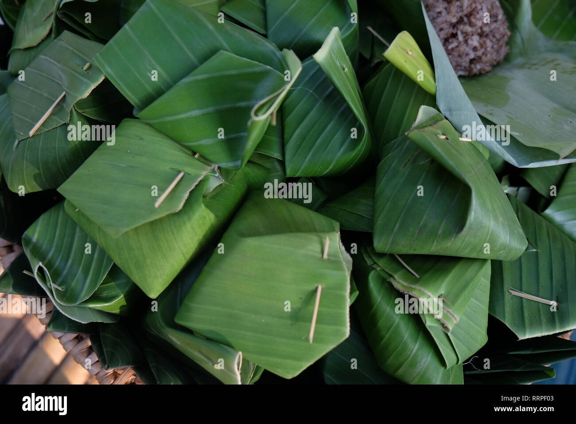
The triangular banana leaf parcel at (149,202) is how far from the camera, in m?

0.383 m

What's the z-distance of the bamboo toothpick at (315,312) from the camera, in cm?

38.3 cm

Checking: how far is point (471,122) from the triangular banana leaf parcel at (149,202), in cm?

22.1 cm

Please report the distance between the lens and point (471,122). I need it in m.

0.437 m

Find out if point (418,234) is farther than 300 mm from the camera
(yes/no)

Yes

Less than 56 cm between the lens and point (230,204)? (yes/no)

Yes

